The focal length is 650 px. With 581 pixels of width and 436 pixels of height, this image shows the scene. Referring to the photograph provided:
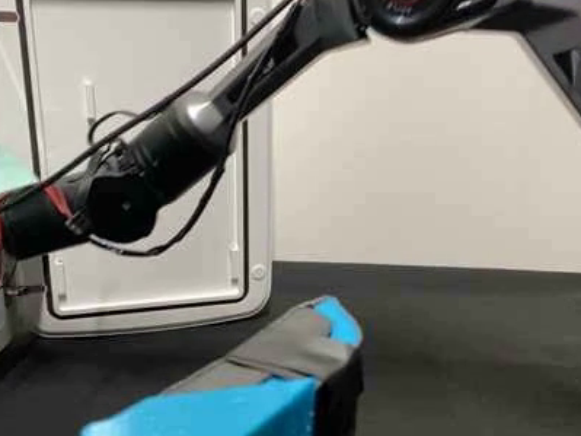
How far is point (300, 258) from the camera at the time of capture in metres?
0.87

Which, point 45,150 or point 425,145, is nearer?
point 45,150

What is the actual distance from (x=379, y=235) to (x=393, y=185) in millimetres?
67

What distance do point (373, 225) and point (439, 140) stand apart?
0.13 meters

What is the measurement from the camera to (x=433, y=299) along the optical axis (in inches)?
29.86

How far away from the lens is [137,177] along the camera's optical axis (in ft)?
1.58

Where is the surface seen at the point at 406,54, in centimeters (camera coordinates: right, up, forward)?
(13.6, 19.2, 80.1)

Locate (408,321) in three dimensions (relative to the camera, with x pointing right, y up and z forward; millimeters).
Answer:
(124, -110, 697)

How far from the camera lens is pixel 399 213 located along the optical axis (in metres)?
0.85

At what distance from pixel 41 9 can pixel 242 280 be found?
1.058 feet

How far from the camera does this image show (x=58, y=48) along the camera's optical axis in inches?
22.92

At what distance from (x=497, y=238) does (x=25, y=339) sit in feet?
1.90

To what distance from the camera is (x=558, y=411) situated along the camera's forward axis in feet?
1.74

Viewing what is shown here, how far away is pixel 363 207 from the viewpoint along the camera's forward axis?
849mm

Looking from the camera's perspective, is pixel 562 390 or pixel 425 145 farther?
pixel 425 145

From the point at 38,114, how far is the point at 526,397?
0.49m

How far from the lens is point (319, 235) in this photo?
0.86m

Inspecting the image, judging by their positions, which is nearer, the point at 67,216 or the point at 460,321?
the point at 67,216

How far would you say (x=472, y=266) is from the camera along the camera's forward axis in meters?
0.86

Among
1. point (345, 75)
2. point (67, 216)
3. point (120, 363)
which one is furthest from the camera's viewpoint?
point (345, 75)

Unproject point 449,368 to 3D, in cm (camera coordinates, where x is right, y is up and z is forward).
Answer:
(14.2, -13.6, 59.7)

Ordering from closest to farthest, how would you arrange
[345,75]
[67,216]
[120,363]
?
[67,216]
[120,363]
[345,75]

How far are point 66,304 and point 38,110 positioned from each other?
190 millimetres
